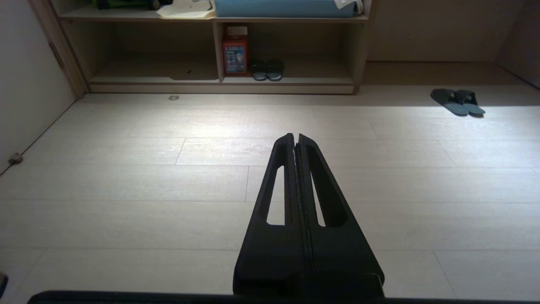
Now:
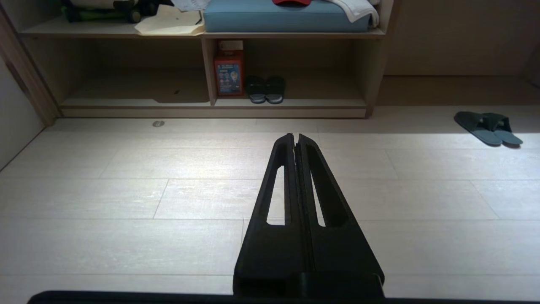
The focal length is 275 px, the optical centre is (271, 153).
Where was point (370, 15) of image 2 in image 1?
[355, 3]
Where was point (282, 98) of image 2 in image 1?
[281, 76]
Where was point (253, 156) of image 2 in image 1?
[256, 122]
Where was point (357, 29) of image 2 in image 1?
[344, 15]
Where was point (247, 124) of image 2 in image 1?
[250, 98]
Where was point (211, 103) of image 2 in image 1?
[219, 80]
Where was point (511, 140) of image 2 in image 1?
[476, 111]
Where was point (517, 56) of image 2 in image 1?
[489, 44]
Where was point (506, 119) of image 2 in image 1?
[473, 94]
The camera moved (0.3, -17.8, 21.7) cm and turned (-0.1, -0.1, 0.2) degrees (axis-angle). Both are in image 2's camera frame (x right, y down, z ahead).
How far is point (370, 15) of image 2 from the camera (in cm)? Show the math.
In image 1: (355, 3)
Lens distortion: small
Without the rotation = (355, 3) rotated by (0.1, 0.1, -0.2) degrees = (355, 2)
Parallax in x = 355 - 370 = -15 px
Pixels from centre = 355 - 271 = 84 px
Depth = (focal length · move right - pixels from centre · move ahead) / parallax = (275 · 0.3 - 84 · 21.7) / (-15) = (82.5 - 1822.8) / (-15) = -1740.3 / (-15) = 116.0 cm
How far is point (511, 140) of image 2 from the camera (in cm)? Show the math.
In image 1: (476, 111)
Lens distortion: small
Without the rotation = (476, 111) rotated by (0.1, 0.1, -0.2) degrees = (477, 110)
Parallax in x = 477 - 511 = -34 px
Pixels from centre = 477 - 271 = 206 px
Depth = (focal length · move right - pixels from centre · move ahead) / parallax = (275 · 0.3 - 206 · 21.7) / (-34) = (82.5 - 4470.2) / (-34) = -4387.7 / (-34) = 129.0 cm
